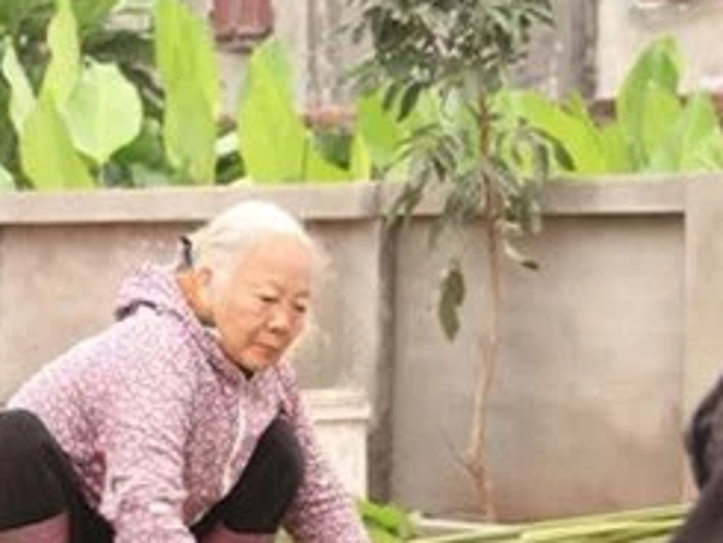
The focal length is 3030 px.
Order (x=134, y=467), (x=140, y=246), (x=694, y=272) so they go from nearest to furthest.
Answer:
(x=134, y=467) → (x=694, y=272) → (x=140, y=246)

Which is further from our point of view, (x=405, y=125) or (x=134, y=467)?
(x=405, y=125)

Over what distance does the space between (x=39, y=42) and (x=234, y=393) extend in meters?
7.90

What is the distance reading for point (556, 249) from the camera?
7.42 meters

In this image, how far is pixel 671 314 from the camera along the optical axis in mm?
7114

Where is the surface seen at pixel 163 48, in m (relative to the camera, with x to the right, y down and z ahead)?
(-0.60, -0.67, 9.20)

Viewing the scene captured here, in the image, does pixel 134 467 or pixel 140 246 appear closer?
pixel 134 467

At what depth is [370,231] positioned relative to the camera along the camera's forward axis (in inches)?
304

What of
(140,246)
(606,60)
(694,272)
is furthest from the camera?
(606,60)

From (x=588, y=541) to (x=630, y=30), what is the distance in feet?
30.5

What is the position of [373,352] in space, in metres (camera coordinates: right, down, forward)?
(0.03, 0.21, 7.69)

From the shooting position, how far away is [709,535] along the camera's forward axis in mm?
1485

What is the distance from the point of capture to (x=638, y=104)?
7908mm

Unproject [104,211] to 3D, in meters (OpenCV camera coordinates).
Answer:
(-0.72, -0.17, 8.48)

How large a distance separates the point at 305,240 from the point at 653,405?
313 cm

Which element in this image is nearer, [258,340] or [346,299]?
[258,340]

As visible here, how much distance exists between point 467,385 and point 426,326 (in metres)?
0.21

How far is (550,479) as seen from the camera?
734cm

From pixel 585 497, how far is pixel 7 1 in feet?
16.6

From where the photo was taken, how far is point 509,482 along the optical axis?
7.45 metres

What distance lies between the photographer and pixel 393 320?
7.74m

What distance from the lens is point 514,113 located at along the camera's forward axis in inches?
298

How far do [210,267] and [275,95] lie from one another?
4.25 m
